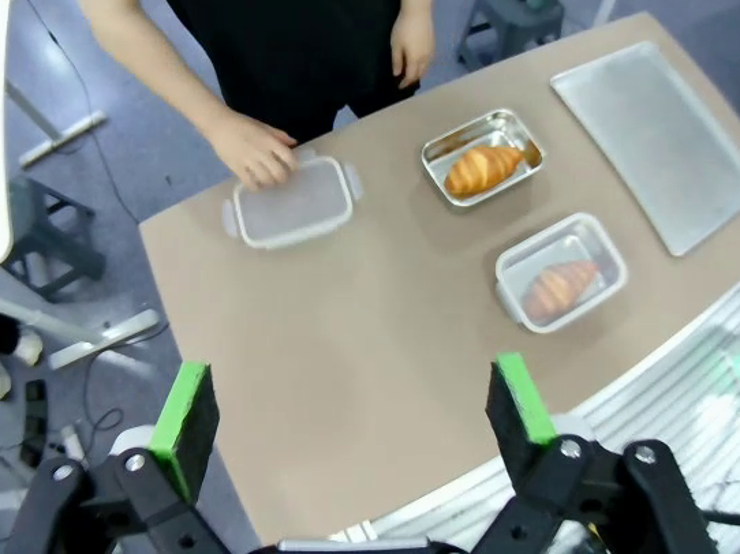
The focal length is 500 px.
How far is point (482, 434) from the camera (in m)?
0.665
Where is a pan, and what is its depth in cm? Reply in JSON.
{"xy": [524, 137], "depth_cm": 78.9}
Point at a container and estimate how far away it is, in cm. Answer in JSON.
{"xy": [606, 255], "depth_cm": 69.8}
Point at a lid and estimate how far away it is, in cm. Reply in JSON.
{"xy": [294, 202], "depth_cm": 78.9}
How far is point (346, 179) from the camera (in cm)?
78.2
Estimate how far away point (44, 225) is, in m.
1.452
